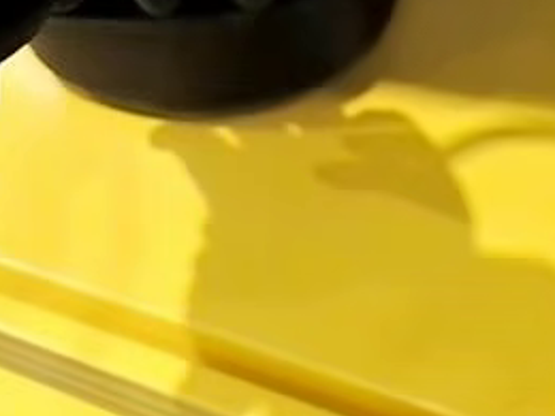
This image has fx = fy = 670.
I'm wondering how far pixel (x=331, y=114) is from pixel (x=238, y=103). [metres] about 0.030m
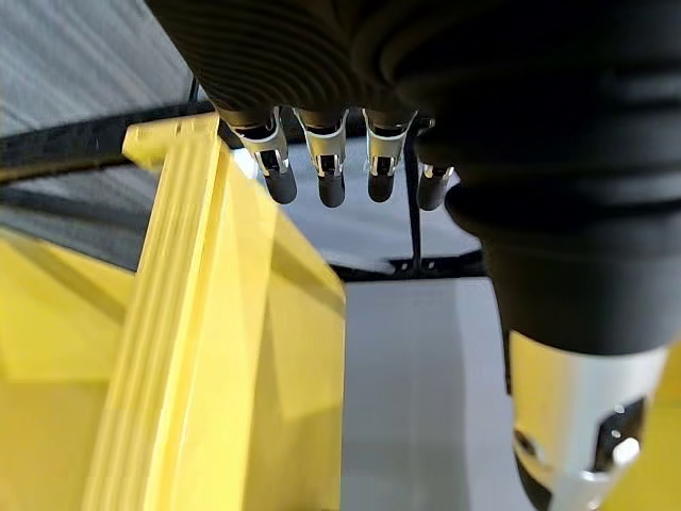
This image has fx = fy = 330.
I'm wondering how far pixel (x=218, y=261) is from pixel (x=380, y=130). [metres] about 0.129m
